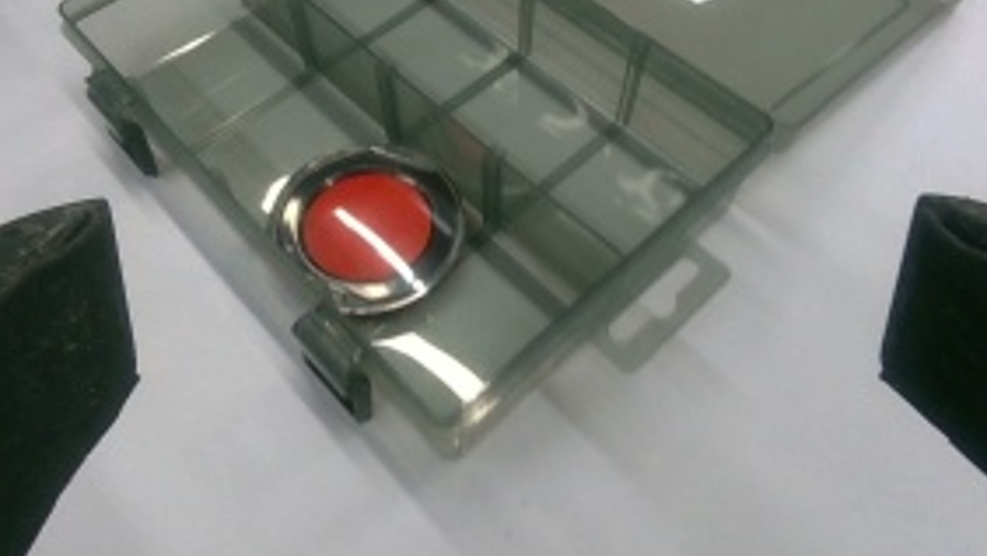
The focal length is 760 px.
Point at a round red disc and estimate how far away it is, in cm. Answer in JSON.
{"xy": [365, 222], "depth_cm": 23.9}
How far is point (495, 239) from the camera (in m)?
0.243
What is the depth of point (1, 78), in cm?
29.3
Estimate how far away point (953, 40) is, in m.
0.287
